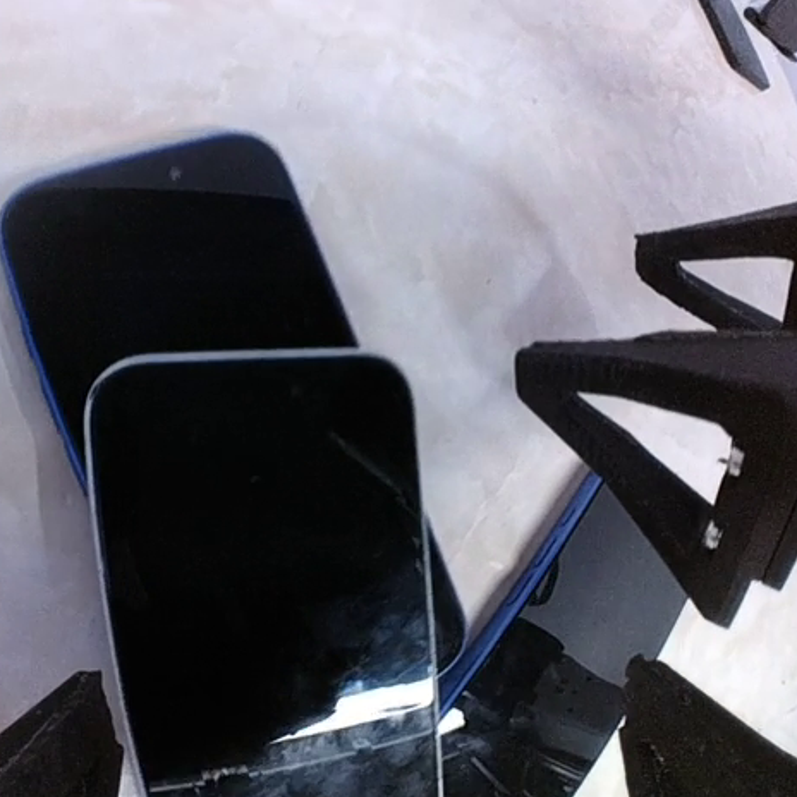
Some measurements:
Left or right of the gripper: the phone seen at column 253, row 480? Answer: From what I can see, left.
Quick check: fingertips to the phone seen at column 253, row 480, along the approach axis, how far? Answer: Around 40 millimetres forward.
